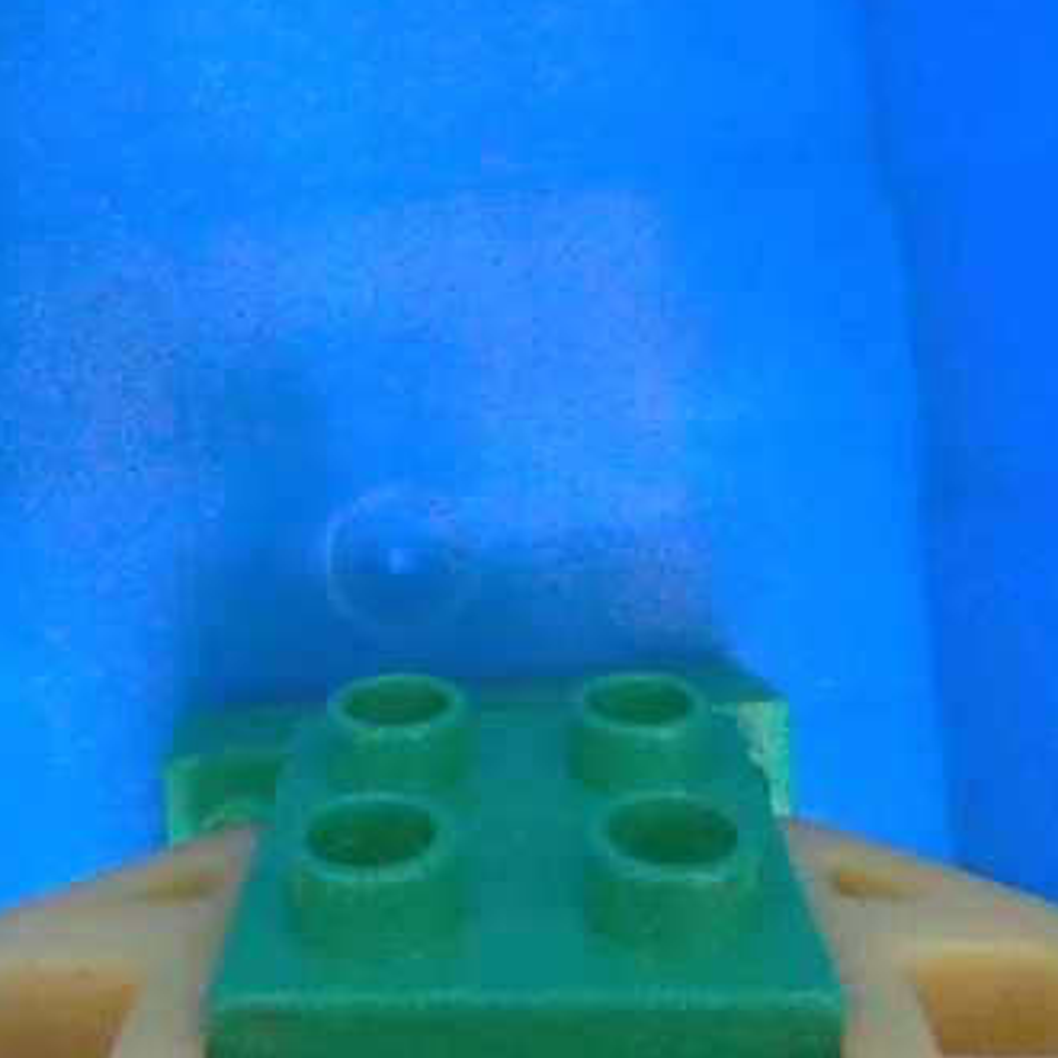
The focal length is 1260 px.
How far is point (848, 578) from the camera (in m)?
0.15
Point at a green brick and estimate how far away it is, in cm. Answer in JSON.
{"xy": [530, 1014], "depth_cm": 5.9}
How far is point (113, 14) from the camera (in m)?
0.14
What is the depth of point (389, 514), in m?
0.14
